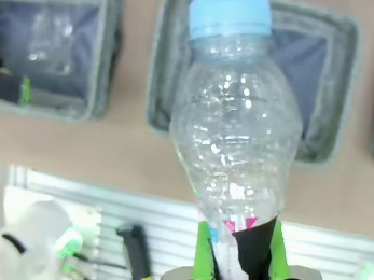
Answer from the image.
1. What distance separates the spot at pixel <110, 27> from the camera? Use a full sentence.
The depth at the spot at pixel <110, 27> is 23.5 in.
2. Camera distance of the spot at pixel <287, 8>? Use a full sentence.
The camera sees the spot at pixel <287, 8> at a depth of 21.2 in.
3. Estimate the camera's range to the spot at pixel <262, 105>. Use a full sentence.
In camera coordinates, the spot at pixel <262, 105> has a depth of 5.1 in.
4. Please report the distance between the lens and the spot at pixel <250, 3>. Use a full sentence.
The distance from the camera to the spot at pixel <250, 3> is 5.2 in.
5. What is the Euclidean distance between the spot at pixel <110, 27> and the spot at pixel <250, 3>? Use a full sentence.
The spot at pixel <250, 3> lies at a distance from the spot at pixel <110, 27> of about 19.8 in.
6. Check whether the spot at pixel <313, 32> lies at a greater depth than the spot at pixel <279, 143>. Answer yes or no.
Yes
7. Camera distance of the spot at pixel <201, 269>? Use a full sentence.
The spot at pixel <201, 269> has a depth from the camera of 4.9 in.
